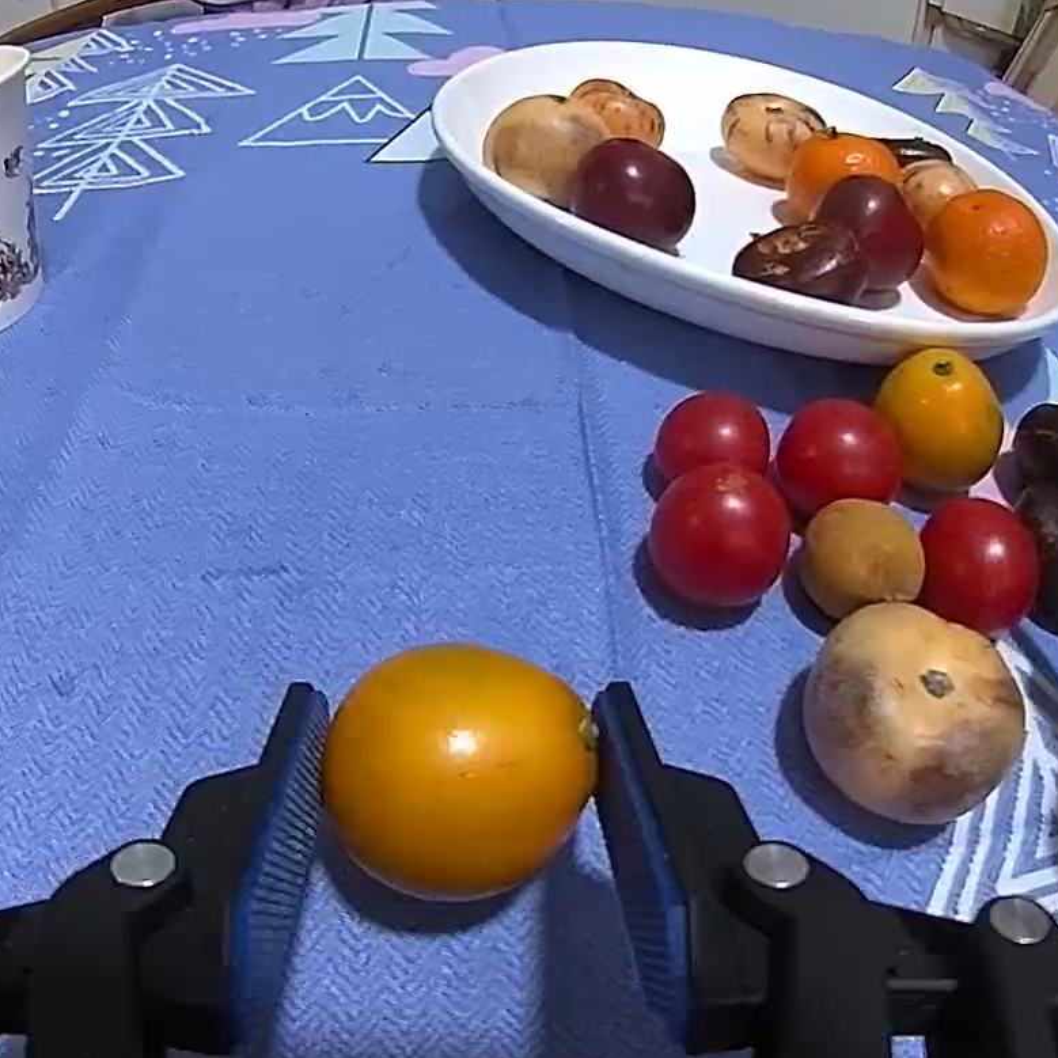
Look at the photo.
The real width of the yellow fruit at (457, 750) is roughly 3 cm.
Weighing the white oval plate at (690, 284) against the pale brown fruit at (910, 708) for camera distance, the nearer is the pale brown fruit.
